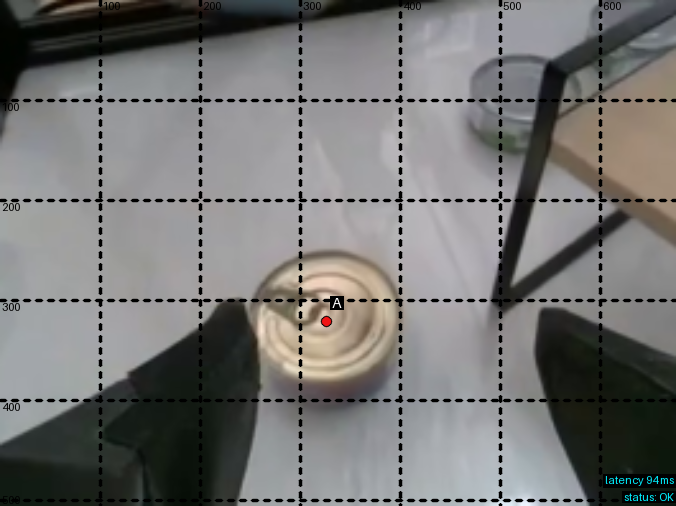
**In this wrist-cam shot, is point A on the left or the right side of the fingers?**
left

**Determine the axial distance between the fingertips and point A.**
0.195 metres

